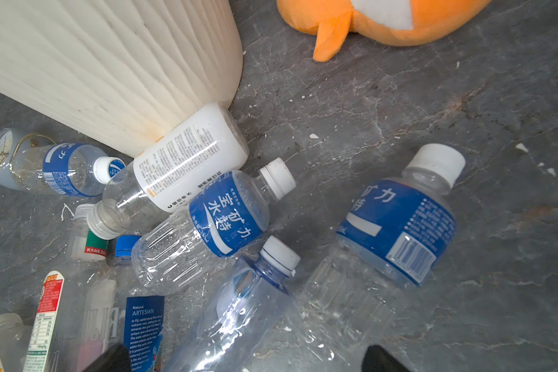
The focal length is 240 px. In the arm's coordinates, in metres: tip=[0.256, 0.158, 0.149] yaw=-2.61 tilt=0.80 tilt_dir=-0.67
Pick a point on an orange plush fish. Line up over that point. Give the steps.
Orange plush fish: at (400, 23)
Going straight down, the gripper lands at: (298, 315)
Error right in the image ~ 0.100 m
Error up in the image ~ 0.205 m
Image right, in the arm's axes = (cos(yaw), sin(yaw)) = (cos(-2.61), sin(-2.61)) = (-0.862, -0.507)
Image up, in the arm's axes = (-sin(yaw), cos(yaw)) = (0.507, -0.862)
Move = error right * image right + error up * image up = 0.100 * (-0.862, -0.507) + 0.205 * (0.507, -0.862) = (0.018, -0.227) m
Goal = tip + move = (0.256, 0.158) + (0.018, -0.227) = (0.274, -0.069) m
Length of the move = sqrt(0.018**2 + (-0.227)**2) = 0.228 m
Lined up before the move (within 0.02 m)? 0.228 >= 0.02, so no
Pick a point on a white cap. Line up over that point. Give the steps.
White cap: at (439, 158)
Going straight down, the gripper lands at: (298, 315)
Error right in the image ~ 0.111 m
Error up in the image ~ 0.103 m
Image right, in the arm's axes = (cos(yaw), sin(yaw)) = (cos(-2.61), sin(-2.61)) = (-0.862, -0.507)
Image up, in the arm's axes = (-sin(yaw), cos(yaw)) = (0.507, -0.862)
Move = error right * image right + error up * image up = 0.111 * (-0.862, -0.507) + 0.103 * (0.507, -0.862) = (-0.043, -0.145) m
Goal = tip + move = (0.256, 0.158) + (-0.043, -0.145) = (0.213, 0.013) m
Length of the move = sqrt((-0.043)**2 + (-0.145)**2) = 0.151 m
Lined up before the move (within 0.02 m)? 0.151 >= 0.02, so no
